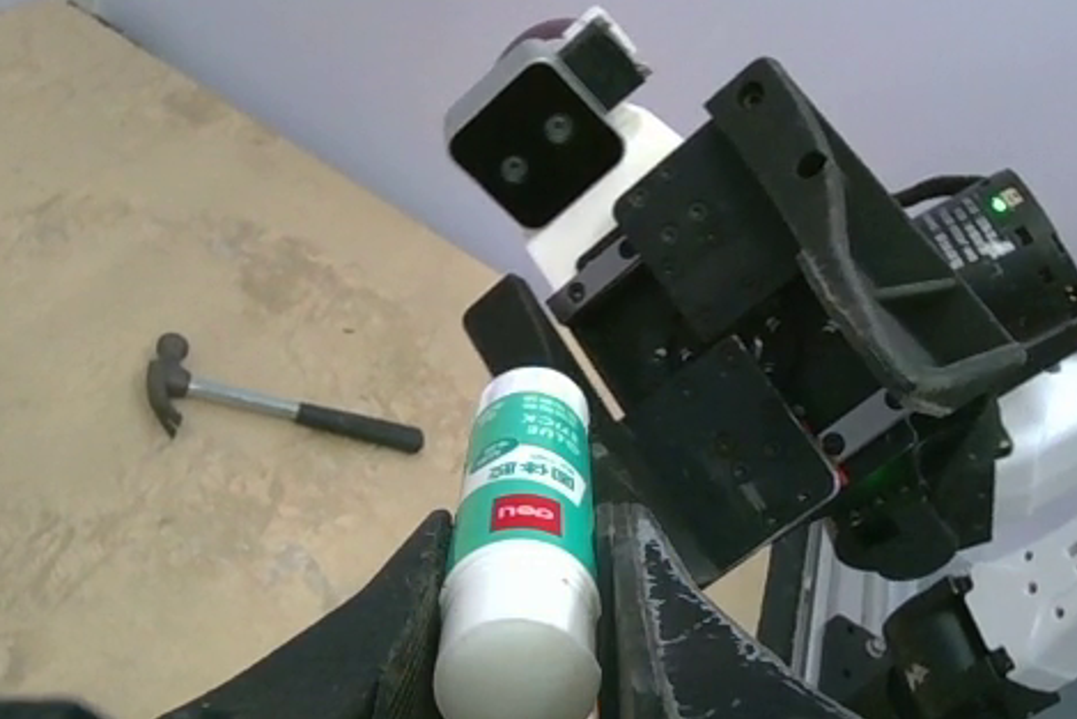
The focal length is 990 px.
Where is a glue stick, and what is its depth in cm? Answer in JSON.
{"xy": [520, 674], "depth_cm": 10.3}
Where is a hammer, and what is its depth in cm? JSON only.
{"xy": [173, 384], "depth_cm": 55.8}
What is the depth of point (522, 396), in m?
0.156
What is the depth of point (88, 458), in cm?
51.7
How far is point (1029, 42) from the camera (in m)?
0.655
